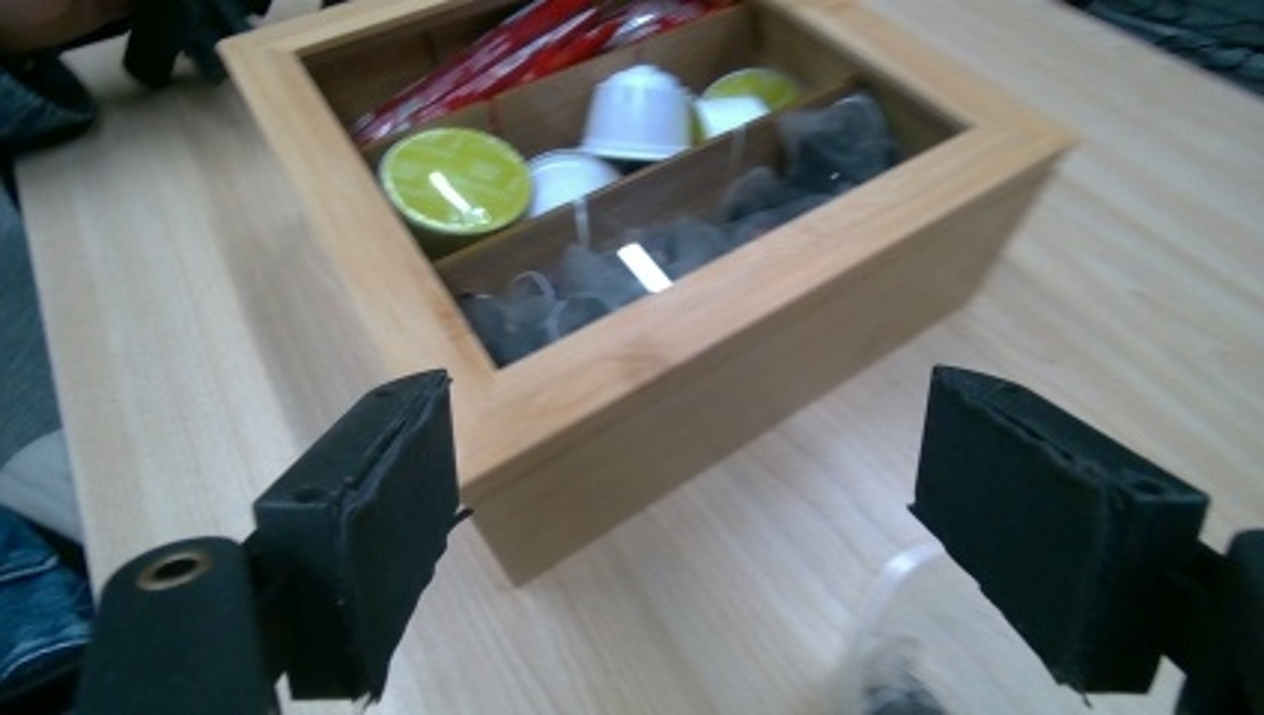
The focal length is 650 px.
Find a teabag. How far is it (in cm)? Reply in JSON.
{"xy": [836, 138], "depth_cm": 23.9}
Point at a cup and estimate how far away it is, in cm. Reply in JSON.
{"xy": [642, 102], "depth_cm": 25.5}
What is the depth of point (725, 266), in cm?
18.9
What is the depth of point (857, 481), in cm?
24.1
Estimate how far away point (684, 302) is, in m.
0.18
